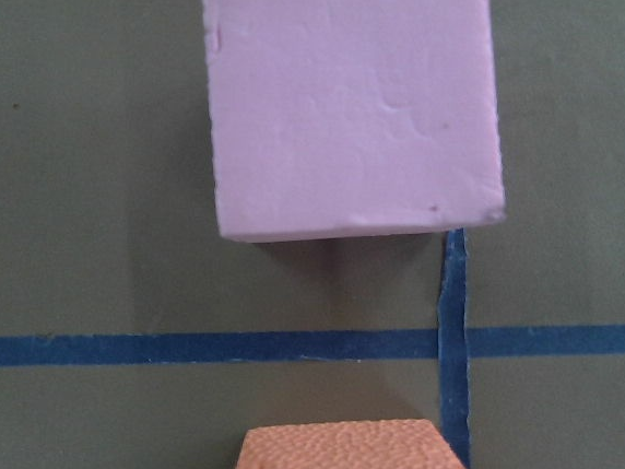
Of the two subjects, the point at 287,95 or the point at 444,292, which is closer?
the point at 287,95

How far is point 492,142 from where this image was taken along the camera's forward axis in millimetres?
110

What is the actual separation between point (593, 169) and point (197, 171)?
0.132 m

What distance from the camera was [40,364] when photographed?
0.540 ft

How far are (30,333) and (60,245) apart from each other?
31 mm

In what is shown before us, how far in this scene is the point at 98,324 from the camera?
0.165 metres

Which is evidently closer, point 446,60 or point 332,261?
point 446,60

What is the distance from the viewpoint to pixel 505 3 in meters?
0.172

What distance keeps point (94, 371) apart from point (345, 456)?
87 mm

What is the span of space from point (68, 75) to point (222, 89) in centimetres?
8.8

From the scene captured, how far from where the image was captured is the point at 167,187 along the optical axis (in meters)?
0.168

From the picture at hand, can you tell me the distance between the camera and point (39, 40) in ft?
0.555

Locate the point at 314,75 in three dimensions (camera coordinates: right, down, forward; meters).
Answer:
(0.000, -0.034, 0.110)

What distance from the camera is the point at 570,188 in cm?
17.0

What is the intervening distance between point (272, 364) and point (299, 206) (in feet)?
0.247

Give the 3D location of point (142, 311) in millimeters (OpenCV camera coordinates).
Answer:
(-56, 25, 166)

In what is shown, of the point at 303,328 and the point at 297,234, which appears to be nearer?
the point at 297,234

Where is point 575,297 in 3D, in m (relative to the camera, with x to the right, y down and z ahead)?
(0.087, 0.021, 0.168)

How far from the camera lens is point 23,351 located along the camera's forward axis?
0.540 feet

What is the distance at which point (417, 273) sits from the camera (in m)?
0.168

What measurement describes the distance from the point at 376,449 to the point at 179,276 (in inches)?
3.20
